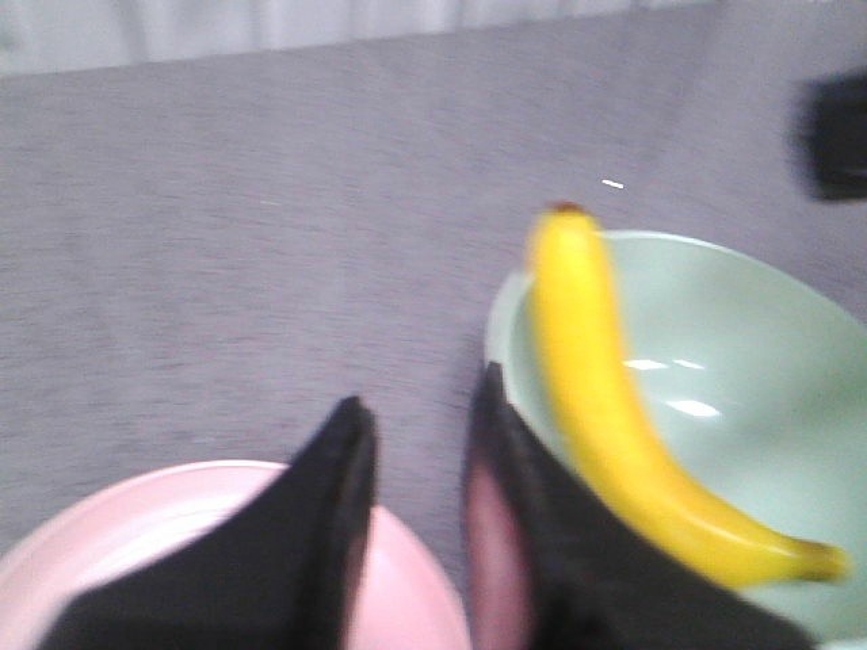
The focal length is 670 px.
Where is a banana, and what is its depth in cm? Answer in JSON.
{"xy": [618, 452], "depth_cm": 29.5}
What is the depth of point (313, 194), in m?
0.47
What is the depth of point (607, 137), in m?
0.59
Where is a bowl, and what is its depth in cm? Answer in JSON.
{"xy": [748, 364], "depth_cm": 35.6}
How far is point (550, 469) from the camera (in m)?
0.09
